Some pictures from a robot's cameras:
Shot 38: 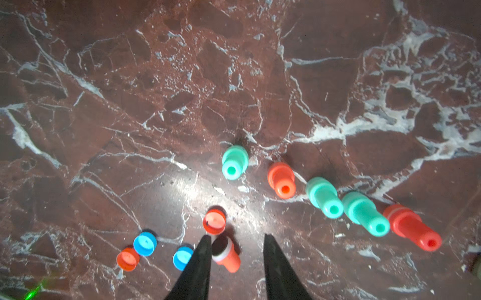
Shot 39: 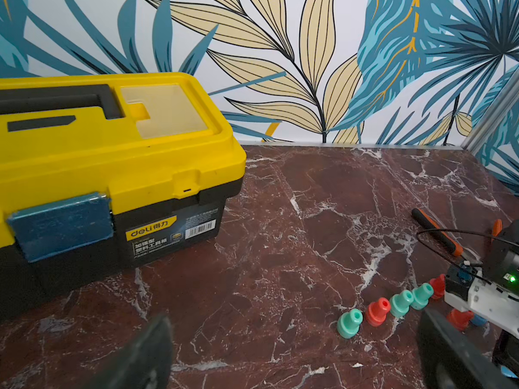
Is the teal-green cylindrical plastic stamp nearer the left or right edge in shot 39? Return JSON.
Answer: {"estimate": "right"}
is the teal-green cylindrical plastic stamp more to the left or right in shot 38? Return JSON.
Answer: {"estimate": "right"}
